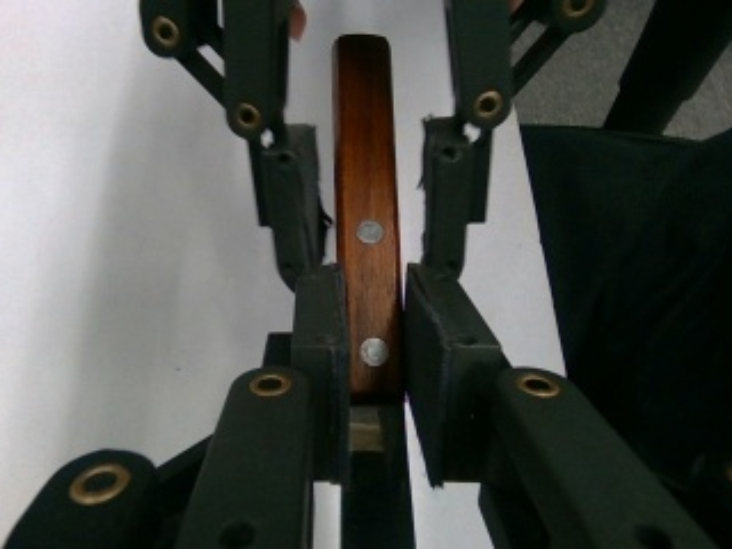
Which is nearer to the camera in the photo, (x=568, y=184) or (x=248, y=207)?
(x=248, y=207)

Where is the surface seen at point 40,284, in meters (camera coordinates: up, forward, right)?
(-0.004, 0.174, -0.120)

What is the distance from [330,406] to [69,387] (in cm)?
13.0

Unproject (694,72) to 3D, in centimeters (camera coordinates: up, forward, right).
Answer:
(14.8, 37.9, 23.9)

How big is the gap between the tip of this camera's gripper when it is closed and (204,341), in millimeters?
82

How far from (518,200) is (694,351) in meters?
0.139

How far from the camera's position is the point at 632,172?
0.298m

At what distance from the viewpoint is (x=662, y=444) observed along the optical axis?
0.245 metres

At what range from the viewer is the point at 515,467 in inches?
2.66

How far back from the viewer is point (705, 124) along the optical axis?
3.145ft

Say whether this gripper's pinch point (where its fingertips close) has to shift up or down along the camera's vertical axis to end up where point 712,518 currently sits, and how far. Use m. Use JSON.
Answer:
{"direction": "down", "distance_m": 0.018}

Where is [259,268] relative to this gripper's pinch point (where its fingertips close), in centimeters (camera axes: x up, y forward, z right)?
(1.0, 6.8, -4.1)

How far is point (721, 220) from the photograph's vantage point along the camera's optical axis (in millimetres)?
276

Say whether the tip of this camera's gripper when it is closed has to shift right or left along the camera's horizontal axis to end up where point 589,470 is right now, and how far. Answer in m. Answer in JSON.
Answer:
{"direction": "right", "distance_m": 0.023}

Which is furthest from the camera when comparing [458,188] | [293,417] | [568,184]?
[568,184]

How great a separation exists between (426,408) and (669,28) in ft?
1.314

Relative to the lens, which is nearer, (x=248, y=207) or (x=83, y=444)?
(x=83, y=444)

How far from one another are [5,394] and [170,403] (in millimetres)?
57

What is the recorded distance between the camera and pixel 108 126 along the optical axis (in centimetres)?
20.1

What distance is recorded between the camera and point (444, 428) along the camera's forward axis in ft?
0.251

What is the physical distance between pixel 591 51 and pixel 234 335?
113.9cm

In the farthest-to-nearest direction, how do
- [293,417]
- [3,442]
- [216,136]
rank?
[216,136], [3,442], [293,417]

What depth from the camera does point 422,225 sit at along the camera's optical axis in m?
0.191

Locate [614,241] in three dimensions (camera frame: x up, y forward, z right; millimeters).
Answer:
(18, 281, 135)

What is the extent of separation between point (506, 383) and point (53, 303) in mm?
167

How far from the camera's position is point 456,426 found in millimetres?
76

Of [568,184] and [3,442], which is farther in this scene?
[568,184]
